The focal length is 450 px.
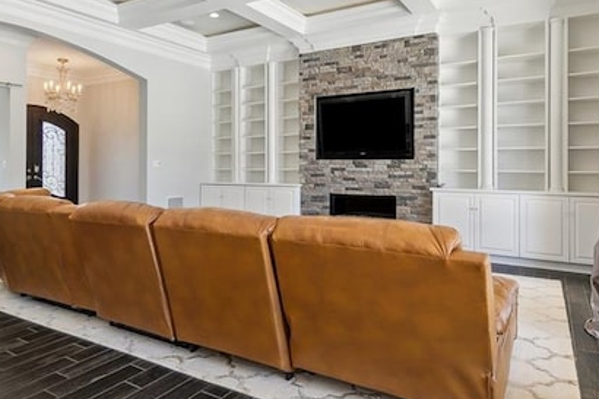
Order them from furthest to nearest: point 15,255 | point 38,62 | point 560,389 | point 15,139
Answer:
1. point 38,62
2. point 15,139
3. point 15,255
4. point 560,389

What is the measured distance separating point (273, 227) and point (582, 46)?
4.79 m

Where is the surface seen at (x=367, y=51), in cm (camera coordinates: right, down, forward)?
(93, -203, 599)

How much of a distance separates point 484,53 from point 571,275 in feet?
8.73

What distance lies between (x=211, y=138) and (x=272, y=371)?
5619mm

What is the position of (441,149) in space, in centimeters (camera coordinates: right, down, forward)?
(185, -66, 581)

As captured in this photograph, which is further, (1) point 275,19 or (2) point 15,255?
(1) point 275,19

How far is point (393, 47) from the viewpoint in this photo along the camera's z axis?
19.0ft

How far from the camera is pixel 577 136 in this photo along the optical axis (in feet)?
16.5

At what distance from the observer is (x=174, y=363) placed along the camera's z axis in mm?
2700

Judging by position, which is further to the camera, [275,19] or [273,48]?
[273,48]

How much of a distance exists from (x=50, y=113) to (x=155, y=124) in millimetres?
3243

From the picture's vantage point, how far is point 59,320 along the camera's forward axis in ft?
11.0

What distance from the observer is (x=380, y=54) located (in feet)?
19.4

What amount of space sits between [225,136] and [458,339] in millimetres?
6284

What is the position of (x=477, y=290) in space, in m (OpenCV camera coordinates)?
(0.69, 0.35, 1.79)

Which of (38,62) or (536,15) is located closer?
(536,15)

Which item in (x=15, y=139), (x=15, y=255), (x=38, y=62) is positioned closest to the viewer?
(x=15, y=255)

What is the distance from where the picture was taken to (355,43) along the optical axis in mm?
6057

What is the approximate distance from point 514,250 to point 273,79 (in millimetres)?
4181

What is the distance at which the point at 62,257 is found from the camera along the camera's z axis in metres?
3.24

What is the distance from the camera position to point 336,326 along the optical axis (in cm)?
216

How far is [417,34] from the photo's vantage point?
5.61 metres
